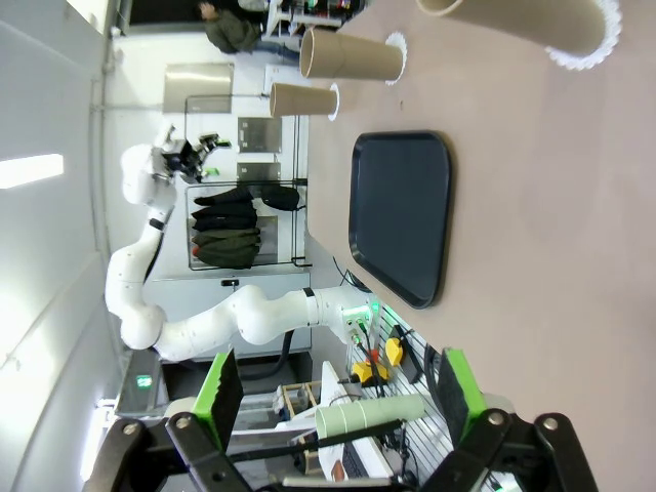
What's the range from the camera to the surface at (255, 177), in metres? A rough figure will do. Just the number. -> 4.29
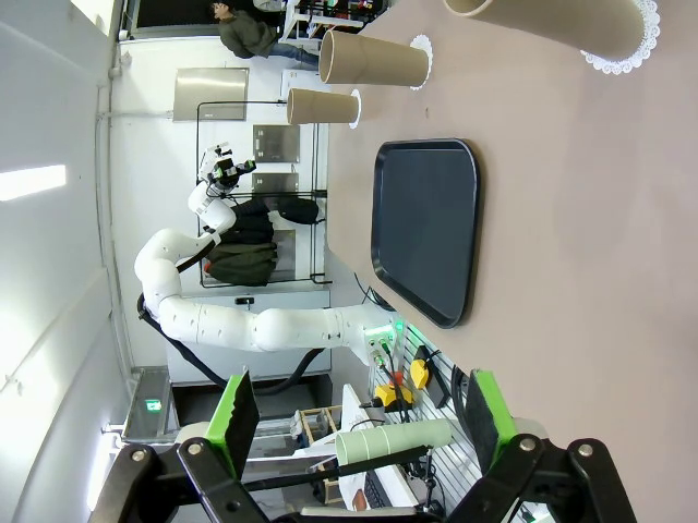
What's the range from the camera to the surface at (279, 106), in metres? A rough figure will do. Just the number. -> 4.05
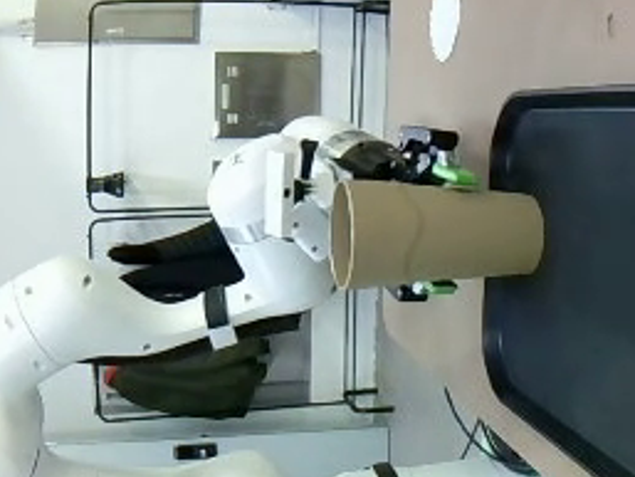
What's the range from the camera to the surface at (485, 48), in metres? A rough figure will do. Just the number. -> 0.82
